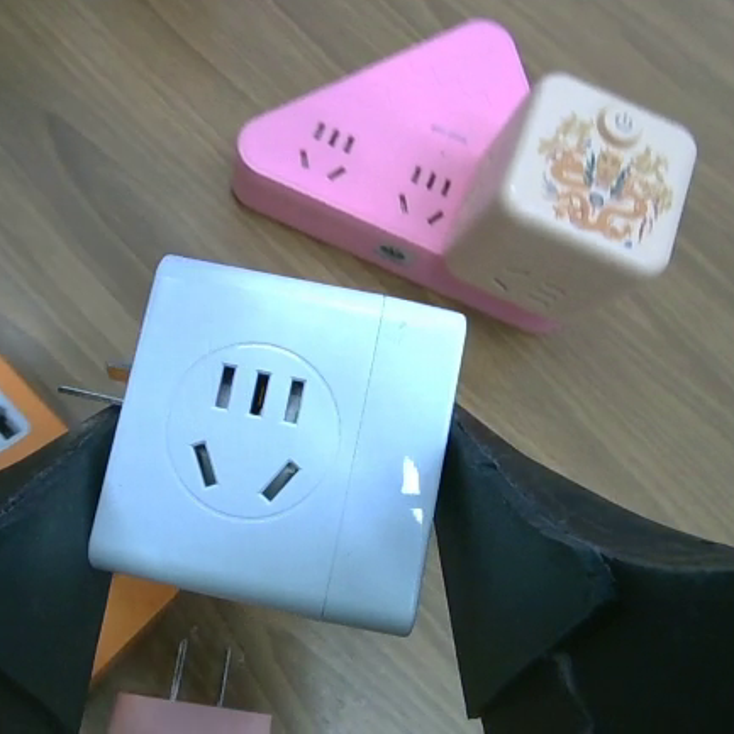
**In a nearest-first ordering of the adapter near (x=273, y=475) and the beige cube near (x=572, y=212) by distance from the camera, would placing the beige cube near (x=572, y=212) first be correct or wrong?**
wrong

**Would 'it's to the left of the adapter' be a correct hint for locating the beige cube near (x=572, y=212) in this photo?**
no

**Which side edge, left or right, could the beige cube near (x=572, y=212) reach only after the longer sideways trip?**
left

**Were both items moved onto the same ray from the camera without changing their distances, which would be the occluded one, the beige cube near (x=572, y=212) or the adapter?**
the beige cube

